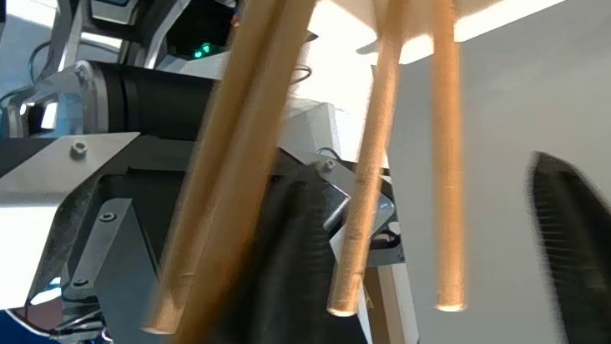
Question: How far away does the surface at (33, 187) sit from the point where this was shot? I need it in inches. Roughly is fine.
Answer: 14 in.

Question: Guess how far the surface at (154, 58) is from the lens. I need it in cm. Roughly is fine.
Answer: 71 cm.

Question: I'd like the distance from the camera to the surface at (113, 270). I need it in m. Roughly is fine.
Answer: 0.42 m.

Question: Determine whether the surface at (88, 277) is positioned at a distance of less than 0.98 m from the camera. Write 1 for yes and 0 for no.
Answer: 1

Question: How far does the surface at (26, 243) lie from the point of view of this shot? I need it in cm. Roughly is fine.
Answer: 38 cm.

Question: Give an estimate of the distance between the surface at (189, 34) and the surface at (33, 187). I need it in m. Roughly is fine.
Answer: 0.44 m.

